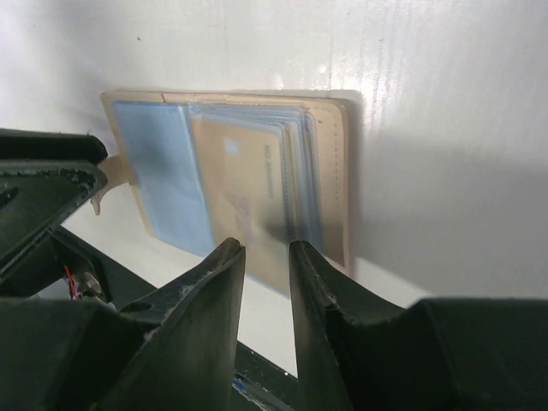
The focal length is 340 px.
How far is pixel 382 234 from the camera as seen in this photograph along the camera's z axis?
0.14m

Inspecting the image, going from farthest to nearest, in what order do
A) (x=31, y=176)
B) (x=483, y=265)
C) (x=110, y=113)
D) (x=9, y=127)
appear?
(x=9, y=127), (x=110, y=113), (x=31, y=176), (x=483, y=265)

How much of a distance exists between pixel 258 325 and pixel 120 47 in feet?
0.60

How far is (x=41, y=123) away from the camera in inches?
10.12

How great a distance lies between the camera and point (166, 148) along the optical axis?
7.03 inches

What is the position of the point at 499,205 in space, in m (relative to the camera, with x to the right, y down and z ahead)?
(0.073, 0.000, 0.106)

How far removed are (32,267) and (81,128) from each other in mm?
238

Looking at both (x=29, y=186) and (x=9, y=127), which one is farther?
(x=9, y=127)

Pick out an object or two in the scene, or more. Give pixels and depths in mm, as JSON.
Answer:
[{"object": "holder", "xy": [338, 170], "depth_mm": 128}, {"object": "gold card", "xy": [249, 189], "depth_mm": 158}]

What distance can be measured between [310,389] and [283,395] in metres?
0.20

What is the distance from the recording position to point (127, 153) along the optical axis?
7.97 inches

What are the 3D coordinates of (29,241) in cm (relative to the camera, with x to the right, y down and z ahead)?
(-10.9, 1.6, 14.7)

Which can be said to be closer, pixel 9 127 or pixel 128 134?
pixel 128 134

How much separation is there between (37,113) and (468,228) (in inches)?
11.67

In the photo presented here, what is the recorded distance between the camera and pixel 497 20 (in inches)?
3.37

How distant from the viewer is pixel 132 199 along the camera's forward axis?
23.5cm

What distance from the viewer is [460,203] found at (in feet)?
0.37

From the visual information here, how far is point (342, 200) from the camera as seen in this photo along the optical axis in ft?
0.44
